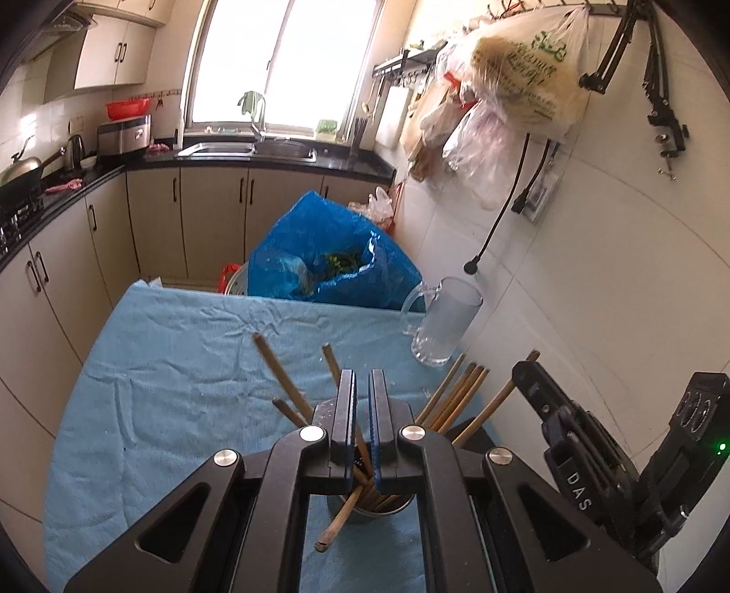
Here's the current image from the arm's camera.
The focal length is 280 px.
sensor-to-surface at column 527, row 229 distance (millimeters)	509
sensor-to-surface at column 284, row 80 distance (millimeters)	1335
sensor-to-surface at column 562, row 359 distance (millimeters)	410
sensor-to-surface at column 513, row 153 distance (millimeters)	492
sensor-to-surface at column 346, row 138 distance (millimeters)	1620
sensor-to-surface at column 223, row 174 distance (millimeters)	1124
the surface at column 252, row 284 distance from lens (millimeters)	655
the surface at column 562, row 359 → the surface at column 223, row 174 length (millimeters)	1453
